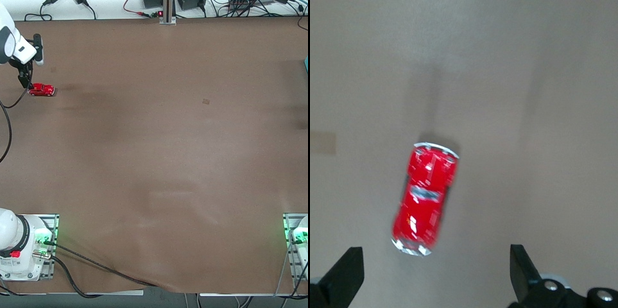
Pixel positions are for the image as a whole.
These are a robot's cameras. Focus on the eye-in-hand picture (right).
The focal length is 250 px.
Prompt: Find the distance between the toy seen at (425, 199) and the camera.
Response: Approximately 0.230 m.

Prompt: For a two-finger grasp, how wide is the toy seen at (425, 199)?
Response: Approximately 0.039 m.

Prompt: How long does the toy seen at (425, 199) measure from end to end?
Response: Approximately 0.111 m.

